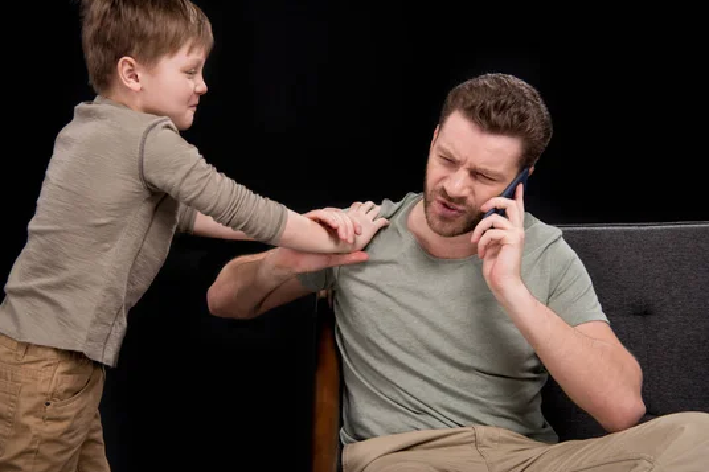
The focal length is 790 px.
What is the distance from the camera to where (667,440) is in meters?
1.50

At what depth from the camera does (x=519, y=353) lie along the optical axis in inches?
72.0

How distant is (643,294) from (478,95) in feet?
2.39

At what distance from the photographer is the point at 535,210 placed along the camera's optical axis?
8.26 feet

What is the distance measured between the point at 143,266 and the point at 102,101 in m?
0.35

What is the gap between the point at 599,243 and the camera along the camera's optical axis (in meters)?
2.14

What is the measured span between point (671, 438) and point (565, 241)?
2.35 feet

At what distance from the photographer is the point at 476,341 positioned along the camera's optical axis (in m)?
1.83

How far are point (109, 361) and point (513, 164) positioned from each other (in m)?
1.01

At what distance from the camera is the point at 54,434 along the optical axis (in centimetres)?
158

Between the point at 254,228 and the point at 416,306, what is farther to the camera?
the point at 416,306

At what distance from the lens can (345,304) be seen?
6.22 ft

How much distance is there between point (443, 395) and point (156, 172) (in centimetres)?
82

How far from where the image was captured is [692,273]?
6.91 ft

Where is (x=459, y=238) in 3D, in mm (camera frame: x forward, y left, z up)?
(1900, -254, -6)

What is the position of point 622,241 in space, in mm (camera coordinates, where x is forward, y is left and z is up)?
(2129, -722, -14)

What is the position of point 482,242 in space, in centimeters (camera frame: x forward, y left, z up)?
(172, -28, -1)

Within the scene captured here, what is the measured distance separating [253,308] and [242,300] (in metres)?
0.04

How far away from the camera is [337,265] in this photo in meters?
1.82

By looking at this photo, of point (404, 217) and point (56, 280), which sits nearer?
point (56, 280)

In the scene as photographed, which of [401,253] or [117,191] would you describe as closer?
[117,191]
